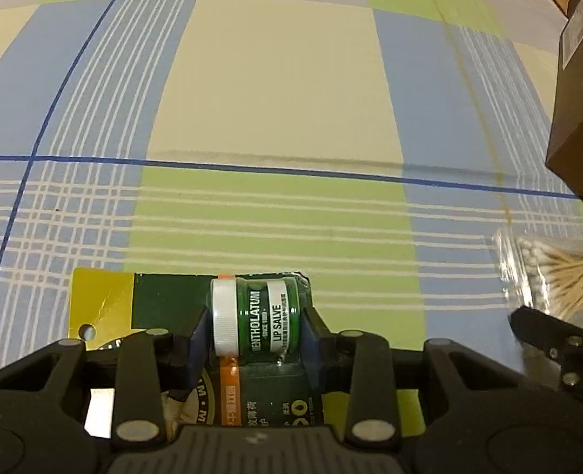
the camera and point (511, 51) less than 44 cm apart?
Yes

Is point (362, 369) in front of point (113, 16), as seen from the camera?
Yes

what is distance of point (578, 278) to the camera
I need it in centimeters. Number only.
19

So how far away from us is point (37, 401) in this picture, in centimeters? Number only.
6

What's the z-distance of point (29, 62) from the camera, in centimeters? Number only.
23

